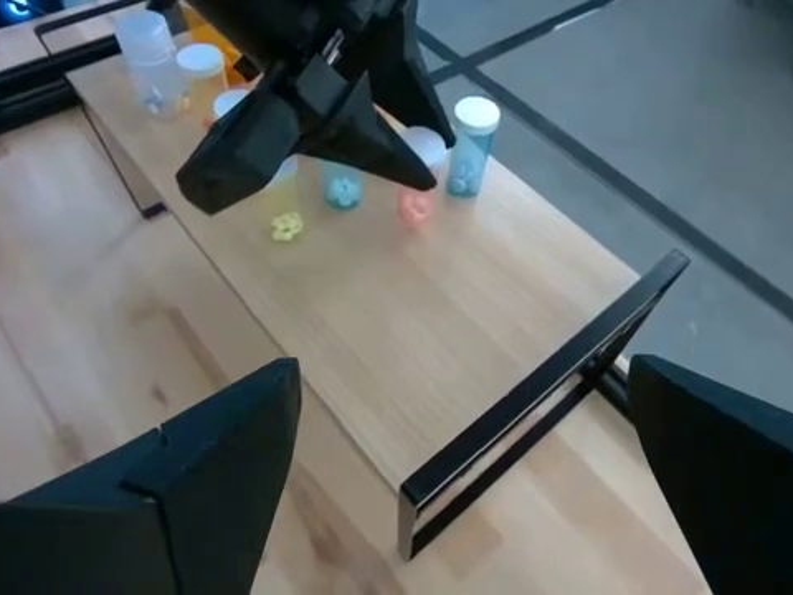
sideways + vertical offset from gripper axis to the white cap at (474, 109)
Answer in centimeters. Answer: 1.6 centimeters right, 4.5 centimeters up.
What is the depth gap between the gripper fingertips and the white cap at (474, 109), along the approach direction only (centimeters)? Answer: About 23.2 centimeters.
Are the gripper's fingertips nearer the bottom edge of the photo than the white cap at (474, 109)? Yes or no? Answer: Yes.
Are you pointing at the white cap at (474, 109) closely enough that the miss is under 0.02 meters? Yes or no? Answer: No.
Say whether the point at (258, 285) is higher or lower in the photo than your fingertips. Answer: Higher.
